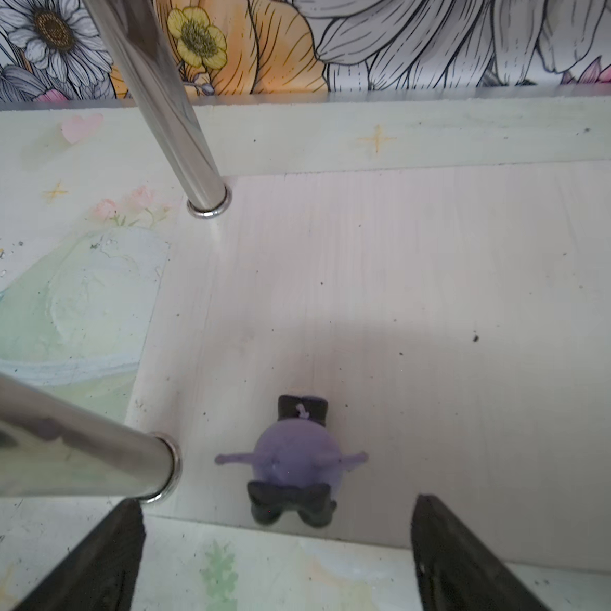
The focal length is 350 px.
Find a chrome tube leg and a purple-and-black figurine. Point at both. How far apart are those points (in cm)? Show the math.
Chrome tube leg: at (119, 7), depth ≈ 13.8 cm
Purple-and-black figurine: at (300, 464), depth ≈ 12.5 cm
Offset across the image ≈ 17.8 cm
Depth offset = 13.8 - 12.5 = 1.3 cm
Straight-line distance = √(offset across the image² + depth offset²) = √(17.8² + 1.3²) = 17.8 cm
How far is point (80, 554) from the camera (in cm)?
7.2
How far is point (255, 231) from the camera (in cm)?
22.1
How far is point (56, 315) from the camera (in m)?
0.298
